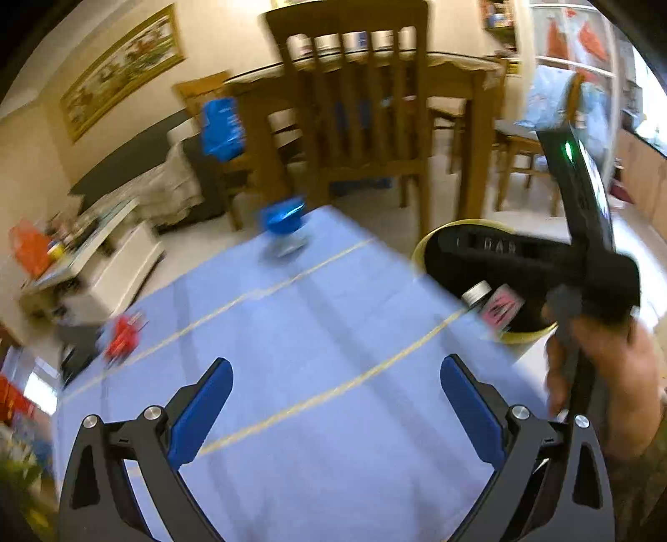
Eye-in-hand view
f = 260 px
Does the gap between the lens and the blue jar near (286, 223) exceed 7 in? Yep.
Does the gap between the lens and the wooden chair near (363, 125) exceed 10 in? Yep.
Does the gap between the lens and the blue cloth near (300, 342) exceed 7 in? Yep.
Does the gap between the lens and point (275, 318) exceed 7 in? Yep.
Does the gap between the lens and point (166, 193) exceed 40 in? Yep.
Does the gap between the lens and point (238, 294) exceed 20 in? Nope.
